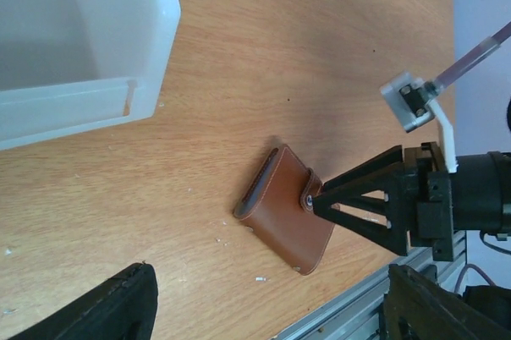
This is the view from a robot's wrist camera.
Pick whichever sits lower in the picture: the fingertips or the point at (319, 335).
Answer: The point at (319, 335) is lower in the picture.
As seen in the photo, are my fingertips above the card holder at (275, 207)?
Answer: No.
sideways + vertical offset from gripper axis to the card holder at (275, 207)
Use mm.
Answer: You'd move 3 mm to the right and 76 mm down.
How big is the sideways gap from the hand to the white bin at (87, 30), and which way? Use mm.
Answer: From here, 102 mm to the left.
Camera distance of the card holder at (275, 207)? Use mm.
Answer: It's roughly 269 mm from the lens.
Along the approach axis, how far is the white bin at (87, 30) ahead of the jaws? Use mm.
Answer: Roughly 122 mm ahead of the tips.
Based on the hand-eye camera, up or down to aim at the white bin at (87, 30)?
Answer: Up from the camera's view.
